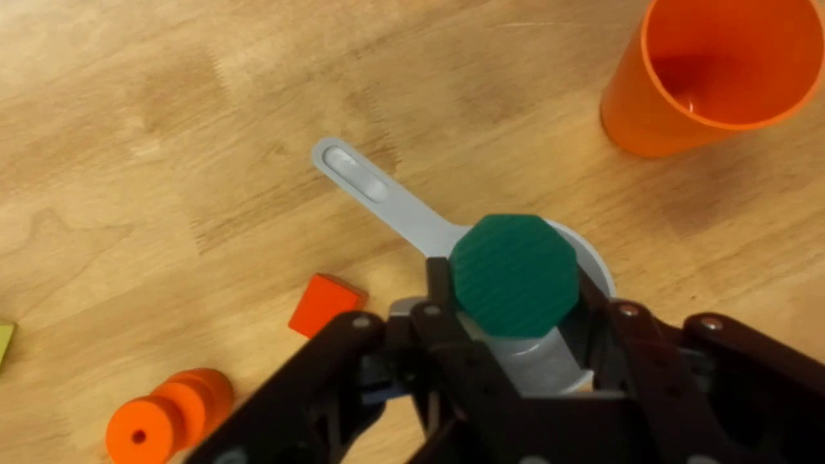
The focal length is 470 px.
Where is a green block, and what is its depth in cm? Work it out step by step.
Position in the image: (514, 276)
Opposite edges: (472, 318), (558, 232)
Apparent size = √((558 - 472)² + (318 - 232)²) = 122 px
Physical size ≈ 4.0 cm
Distance = focal length × physical size / apparent size = 470 × 4.0 / 122 = 15.4 cm
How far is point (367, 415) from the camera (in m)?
0.118
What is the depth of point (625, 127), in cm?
25.3
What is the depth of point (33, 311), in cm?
29.1
